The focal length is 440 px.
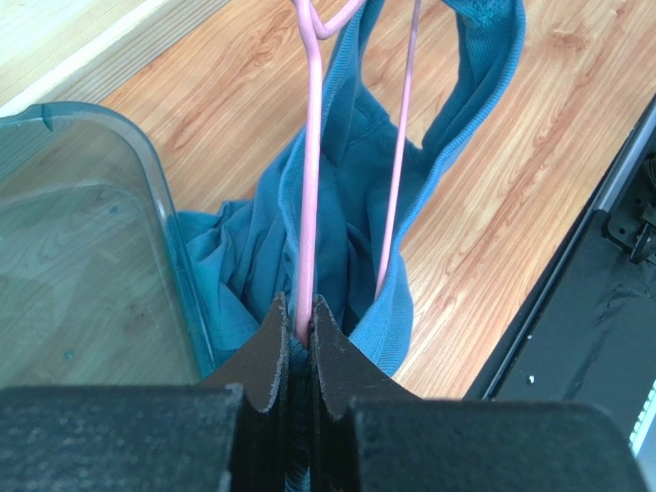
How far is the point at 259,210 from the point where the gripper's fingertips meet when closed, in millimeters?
250

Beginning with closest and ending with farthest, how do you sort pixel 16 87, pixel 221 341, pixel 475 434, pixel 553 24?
pixel 475 434 < pixel 221 341 < pixel 16 87 < pixel 553 24

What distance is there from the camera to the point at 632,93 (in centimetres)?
51.5

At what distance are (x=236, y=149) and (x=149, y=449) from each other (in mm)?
428

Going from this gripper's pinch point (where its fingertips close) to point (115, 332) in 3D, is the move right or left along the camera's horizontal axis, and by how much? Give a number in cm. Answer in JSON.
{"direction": "left", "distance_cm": 17.7}

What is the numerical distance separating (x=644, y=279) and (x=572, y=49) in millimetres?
270

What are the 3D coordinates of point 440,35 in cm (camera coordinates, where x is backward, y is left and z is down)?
(-50.5, -12.5, -23.6)

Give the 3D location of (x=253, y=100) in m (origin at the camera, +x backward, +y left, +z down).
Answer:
(-0.453, 0.078, -0.149)

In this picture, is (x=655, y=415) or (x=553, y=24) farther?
(x=553, y=24)

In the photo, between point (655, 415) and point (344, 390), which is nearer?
point (344, 390)

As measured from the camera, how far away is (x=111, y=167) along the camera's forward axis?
1.359ft

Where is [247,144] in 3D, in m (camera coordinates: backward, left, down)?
(-0.439, 0.081, -0.101)

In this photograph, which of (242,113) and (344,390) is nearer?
(344,390)

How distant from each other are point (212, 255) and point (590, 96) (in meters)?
0.450

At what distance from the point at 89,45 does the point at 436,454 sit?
0.464 m

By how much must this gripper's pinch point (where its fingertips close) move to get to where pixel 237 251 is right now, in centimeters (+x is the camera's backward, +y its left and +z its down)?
(-22.9, 6.9, -1.5)

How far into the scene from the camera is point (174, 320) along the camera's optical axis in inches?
15.15

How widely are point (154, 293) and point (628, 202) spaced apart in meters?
0.474

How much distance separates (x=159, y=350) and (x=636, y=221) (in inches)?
18.79

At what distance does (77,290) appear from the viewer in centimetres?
38.1

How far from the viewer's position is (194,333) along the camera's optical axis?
30.6 cm

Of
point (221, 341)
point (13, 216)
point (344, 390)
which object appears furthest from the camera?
point (13, 216)

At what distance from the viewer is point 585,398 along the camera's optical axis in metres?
0.410

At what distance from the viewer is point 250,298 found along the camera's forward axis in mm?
371

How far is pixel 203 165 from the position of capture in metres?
0.427

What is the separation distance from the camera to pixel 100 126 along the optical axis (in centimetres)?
33.9

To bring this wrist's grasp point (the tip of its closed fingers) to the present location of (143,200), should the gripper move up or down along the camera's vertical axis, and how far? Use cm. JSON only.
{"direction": "up", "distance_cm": 6.3}
